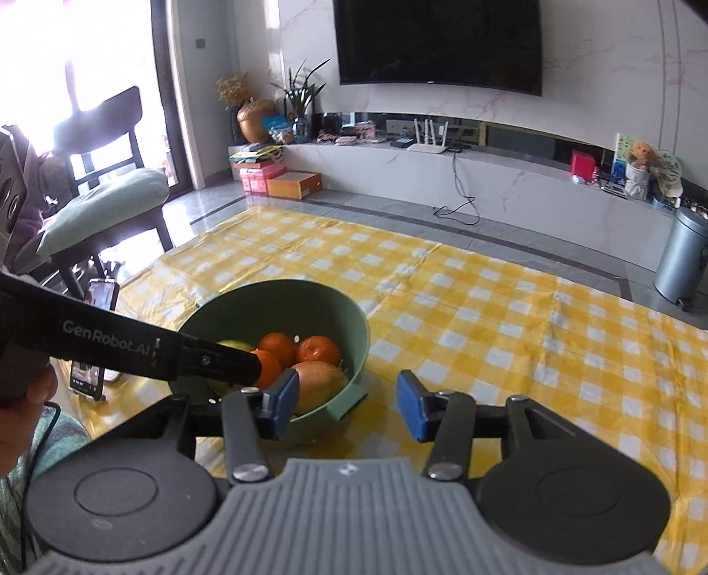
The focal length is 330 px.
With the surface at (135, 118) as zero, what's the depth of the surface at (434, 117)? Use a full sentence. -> Subtracting the depth of the surface at (135, 118) from that of the surface at (434, 117) gives 0.73 metres.
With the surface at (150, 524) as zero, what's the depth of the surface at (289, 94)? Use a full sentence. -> Subtracting the depth of the surface at (150, 524) from that of the surface at (289, 94) gives 1.91 metres.
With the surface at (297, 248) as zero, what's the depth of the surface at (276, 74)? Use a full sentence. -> Subtracting the depth of the surface at (297, 248) from that of the surface at (276, 74) gives 1.42 metres.
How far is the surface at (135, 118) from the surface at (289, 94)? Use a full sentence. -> The vector from the surface at (135, 118) to the surface at (289, 94) has a length of 1.30 metres.
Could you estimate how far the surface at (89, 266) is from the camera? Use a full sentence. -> The surface at (89, 266) has a depth from the camera of 1.26 metres.
